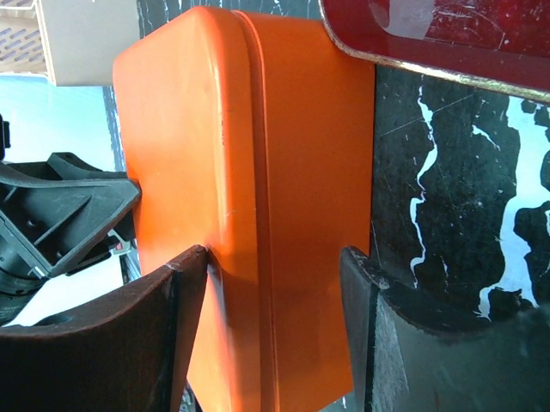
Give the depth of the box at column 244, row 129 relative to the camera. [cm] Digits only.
12.3
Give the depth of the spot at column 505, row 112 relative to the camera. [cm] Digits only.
10.8
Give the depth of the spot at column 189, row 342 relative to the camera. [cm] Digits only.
12.3
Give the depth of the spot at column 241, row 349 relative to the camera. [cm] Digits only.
14.3
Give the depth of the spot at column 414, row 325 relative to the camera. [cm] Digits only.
6.5
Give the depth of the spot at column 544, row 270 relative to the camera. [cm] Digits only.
10.6
